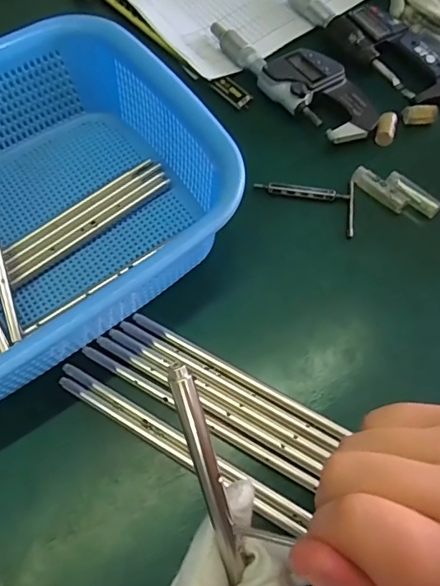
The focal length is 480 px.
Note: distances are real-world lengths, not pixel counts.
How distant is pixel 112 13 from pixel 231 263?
27.1 centimetres

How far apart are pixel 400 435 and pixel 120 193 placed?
255 mm

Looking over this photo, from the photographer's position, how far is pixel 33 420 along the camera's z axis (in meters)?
0.29

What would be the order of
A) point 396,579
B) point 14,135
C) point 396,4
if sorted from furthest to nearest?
1. point 396,4
2. point 14,135
3. point 396,579

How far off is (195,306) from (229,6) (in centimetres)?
28.2

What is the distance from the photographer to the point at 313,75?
1.220 ft

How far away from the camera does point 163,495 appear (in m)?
0.28

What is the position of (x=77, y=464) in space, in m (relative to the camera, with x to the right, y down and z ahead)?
(-0.084, 0.101, 0.282)

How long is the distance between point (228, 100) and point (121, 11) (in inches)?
5.54

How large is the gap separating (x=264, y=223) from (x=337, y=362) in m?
0.11

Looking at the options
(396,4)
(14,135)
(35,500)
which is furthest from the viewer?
(396,4)

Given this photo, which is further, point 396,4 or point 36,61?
point 396,4

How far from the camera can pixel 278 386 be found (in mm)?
299

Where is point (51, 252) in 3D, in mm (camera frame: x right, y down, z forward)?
(-116, -28, 332)

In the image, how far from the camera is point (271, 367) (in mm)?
305

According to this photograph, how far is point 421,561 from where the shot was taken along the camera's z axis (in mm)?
133

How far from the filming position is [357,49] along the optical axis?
0.39 metres

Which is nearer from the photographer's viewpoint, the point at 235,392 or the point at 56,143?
the point at 235,392

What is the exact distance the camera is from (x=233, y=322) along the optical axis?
32.7 centimetres

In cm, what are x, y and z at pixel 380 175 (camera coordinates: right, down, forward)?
(11.6, -8.5, 35.1)

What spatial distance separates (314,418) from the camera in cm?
28.3

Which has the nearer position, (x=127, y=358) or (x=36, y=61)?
(x=127, y=358)

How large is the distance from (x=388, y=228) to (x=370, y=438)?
20.9cm
